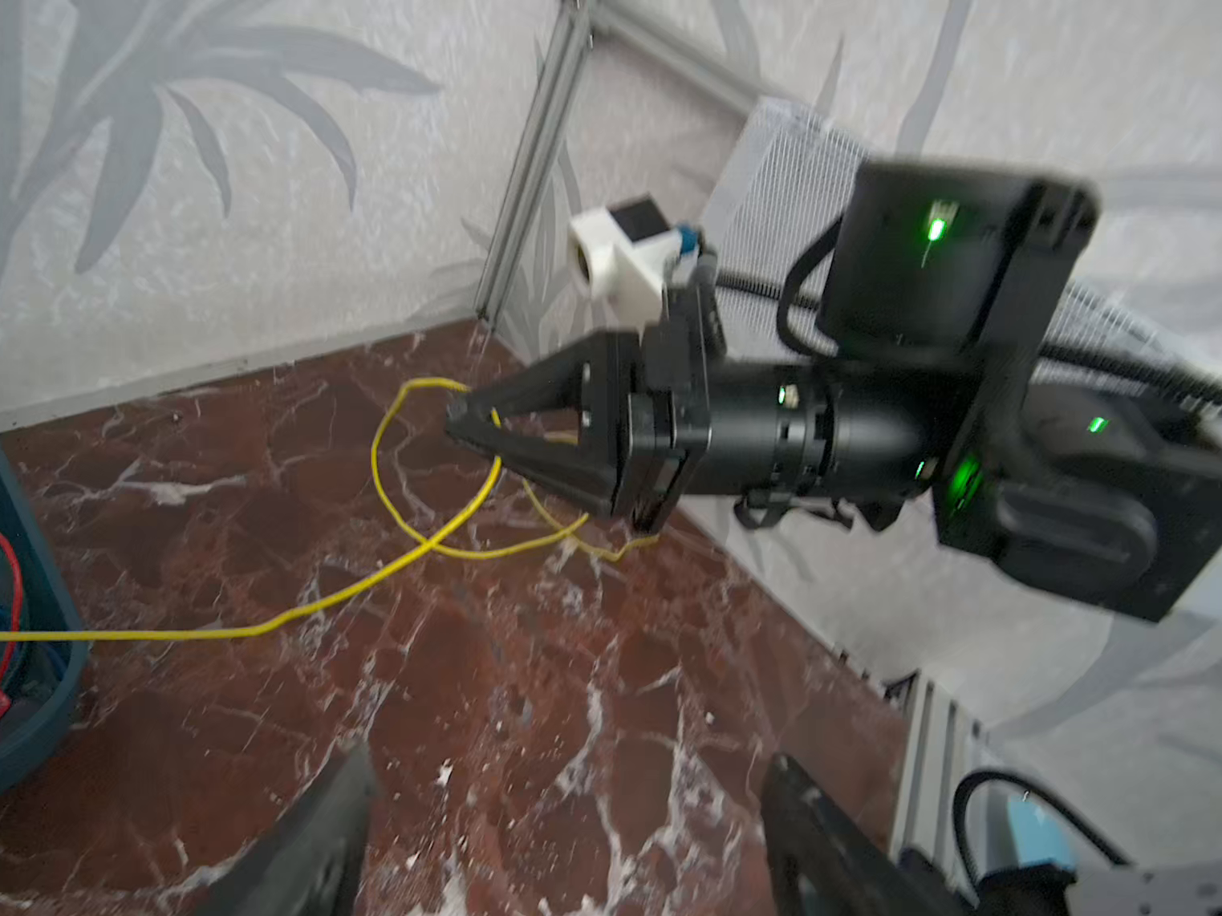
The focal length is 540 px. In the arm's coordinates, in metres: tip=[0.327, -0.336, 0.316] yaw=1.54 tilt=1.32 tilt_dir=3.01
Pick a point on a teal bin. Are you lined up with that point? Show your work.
Teal bin: at (30, 732)
Going straight down, the gripper lands: below the image
Error right in the image ≈ -0.177 m
Error up in the image ≈ 0.082 m
Image right, in the arm's axes = (cos(yaw), sin(yaw)) = (cos(1.54), sin(1.54)) = (0.031, 1.000)
Image up, in the arm's axes = (-sin(yaw), cos(yaw)) = (-1.000, 0.031)
Move = error right · image right + error up · image up = -0.177 · (0.031, 1.000) + 0.082 · (-1.000, 0.031) = (-0.087, -0.174) m
New position = tip + move = (0.327, -0.336) + (-0.087, -0.174) = (0.240, -0.510) m
Distance to move = √((-0.087)² + (-0.174)²) = 0.195 m
Lined up (within 0.02 m)? 0.195 ≥ 0.02, so no
